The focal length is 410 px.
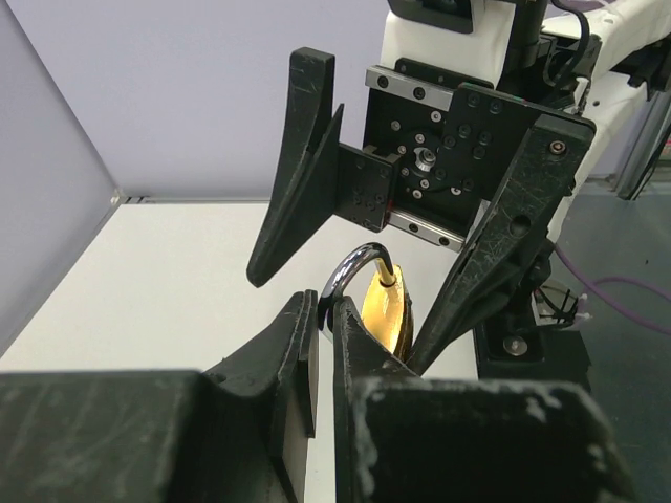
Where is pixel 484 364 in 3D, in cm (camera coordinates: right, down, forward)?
(18.8, 14.1, 52.9)

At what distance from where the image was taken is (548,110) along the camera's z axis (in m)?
0.170

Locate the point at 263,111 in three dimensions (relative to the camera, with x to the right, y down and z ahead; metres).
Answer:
(-0.139, -0.262, 0.746)

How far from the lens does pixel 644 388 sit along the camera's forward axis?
1.603 feet

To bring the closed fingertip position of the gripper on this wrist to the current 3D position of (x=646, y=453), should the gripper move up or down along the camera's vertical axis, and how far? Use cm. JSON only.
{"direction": "down", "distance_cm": 19.8}

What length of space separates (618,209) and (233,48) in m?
0.709

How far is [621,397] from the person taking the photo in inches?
19.03

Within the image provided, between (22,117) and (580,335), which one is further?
(22,117)

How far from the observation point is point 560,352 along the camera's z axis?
0.530 m

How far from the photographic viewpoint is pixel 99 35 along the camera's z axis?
2.217 feet

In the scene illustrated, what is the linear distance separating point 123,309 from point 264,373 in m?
0.678

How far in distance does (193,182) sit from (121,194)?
0.183m

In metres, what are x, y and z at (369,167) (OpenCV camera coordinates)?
(0.017, -0.050, 0.231)

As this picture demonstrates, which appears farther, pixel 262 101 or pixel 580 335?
pixel 262 101

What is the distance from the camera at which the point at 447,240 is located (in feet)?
0.789

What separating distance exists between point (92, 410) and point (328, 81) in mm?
196

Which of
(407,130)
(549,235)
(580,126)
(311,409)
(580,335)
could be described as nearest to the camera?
(311,409)

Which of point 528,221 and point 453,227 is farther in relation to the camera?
point 453,227

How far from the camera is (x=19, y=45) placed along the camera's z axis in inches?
26.74

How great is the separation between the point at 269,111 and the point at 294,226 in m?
0.587

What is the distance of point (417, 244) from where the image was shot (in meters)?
0.698

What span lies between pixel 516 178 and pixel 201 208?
2.480 ft

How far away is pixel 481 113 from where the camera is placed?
186 millimetres

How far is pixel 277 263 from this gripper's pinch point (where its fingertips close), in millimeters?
80

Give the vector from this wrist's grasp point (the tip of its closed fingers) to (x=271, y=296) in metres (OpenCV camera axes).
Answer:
(-0.105, 0.048, 0.503)

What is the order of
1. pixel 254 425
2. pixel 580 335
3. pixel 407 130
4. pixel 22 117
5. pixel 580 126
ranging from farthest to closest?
pixel 22 117 → pixel 580 335 → pixel 407 130 → pixel 580 126 → pixel 254 425

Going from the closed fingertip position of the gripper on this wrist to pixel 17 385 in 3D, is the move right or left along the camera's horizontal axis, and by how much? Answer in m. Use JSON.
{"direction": "left", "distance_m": 0.023}
